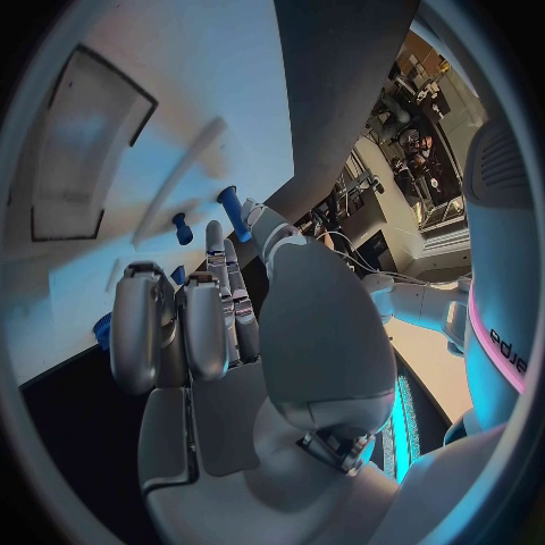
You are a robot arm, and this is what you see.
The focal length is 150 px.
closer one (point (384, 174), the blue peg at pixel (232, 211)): blue peg at pixel (232, 211)
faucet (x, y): Can't see any faucet
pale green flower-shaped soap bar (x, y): No pale green flower-shaped soap bar visible
